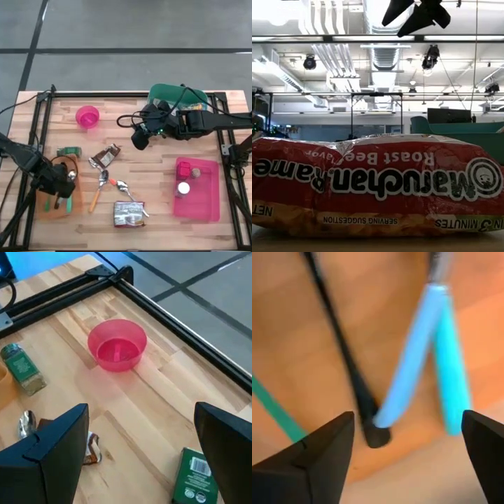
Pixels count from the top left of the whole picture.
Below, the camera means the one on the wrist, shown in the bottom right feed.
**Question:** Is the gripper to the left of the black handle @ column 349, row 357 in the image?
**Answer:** No

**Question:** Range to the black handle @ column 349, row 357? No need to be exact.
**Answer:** 5 inches

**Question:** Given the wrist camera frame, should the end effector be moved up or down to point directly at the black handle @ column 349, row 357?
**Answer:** Up

